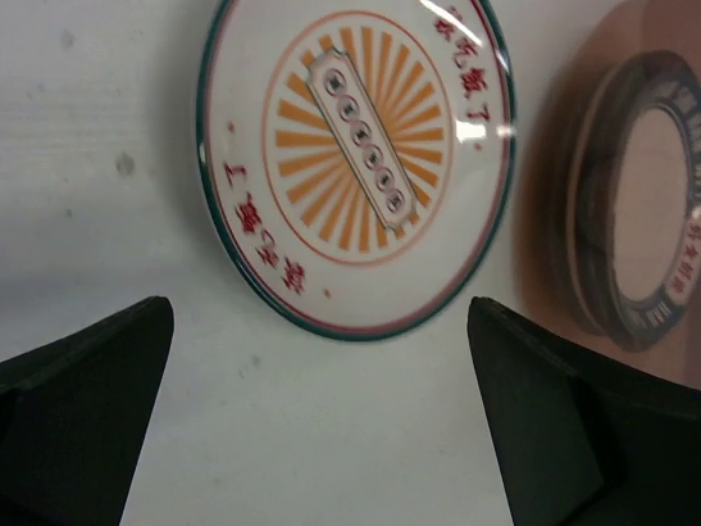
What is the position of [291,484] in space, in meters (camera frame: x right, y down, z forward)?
(-0.028, 0.104, 0.237)

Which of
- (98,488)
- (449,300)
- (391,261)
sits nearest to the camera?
(98,488)

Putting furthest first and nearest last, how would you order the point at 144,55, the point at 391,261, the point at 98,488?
the point at 391,261 → the point at 144,55 → the point at 98,488

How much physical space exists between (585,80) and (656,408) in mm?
325

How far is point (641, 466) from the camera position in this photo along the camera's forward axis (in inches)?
2.63

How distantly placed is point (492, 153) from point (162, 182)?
0.614ft

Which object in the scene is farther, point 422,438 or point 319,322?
point 422,438

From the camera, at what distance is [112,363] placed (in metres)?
0.110

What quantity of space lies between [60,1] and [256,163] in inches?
3.22

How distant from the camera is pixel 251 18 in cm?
18.4

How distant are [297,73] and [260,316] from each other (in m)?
0.101

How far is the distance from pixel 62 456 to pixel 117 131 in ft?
0.362

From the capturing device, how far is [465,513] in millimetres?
337

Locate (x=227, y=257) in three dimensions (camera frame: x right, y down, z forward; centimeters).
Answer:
(-4.8, -0.2, 19.6)

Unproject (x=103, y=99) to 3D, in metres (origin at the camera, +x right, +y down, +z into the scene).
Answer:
(-0.080, -0.053, 0.158)

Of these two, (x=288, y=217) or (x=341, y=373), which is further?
(x=341, y=373)

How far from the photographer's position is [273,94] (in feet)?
0.641

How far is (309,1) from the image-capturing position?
19.8 centimetres

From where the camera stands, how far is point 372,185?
23.5 cm

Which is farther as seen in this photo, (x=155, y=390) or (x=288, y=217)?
(x=288, y=217)

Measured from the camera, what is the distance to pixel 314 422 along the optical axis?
24.0 cm

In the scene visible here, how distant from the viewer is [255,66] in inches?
7.43

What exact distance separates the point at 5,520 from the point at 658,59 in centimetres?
38.2
